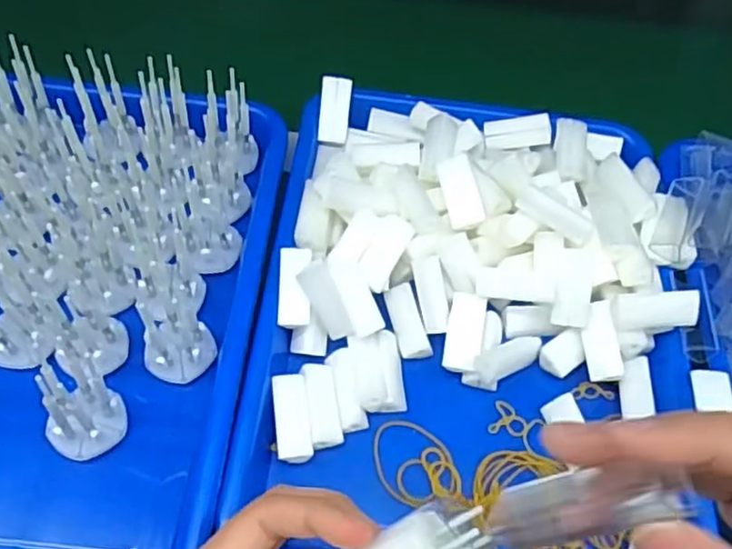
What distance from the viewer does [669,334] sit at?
39.8cm

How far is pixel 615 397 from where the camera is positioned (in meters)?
0.398

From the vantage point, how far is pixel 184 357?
38.1 cm

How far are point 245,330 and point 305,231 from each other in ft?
0.240

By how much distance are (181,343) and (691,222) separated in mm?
314

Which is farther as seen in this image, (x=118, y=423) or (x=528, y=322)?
(x=528, y=322)

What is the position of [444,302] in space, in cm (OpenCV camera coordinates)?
(4.7, 1.7, 40.5)

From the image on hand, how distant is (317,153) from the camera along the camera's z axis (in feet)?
1.528

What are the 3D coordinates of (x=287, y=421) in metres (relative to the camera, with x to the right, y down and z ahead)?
(-0.042, 0.079, 0.365)

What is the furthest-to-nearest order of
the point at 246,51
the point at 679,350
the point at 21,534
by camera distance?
the point at 246,51, the point at 679,350, the point at 21,534

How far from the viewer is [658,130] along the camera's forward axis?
1513mm

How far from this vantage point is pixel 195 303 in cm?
40.1

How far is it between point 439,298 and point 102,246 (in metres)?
0.204

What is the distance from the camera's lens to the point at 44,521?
340mm

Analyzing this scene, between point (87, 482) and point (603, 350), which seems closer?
point (87, 482)

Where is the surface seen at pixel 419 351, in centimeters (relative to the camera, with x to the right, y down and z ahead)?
(3.2, 4.6, 40.2)

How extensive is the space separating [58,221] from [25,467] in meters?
0.145

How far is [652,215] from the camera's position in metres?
0.417

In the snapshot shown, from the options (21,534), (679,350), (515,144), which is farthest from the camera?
(515,144)

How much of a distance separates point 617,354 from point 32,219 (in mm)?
353

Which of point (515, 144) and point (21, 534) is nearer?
point (21, 534)

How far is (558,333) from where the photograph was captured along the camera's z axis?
0.408 m

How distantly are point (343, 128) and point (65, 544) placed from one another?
30.4cm
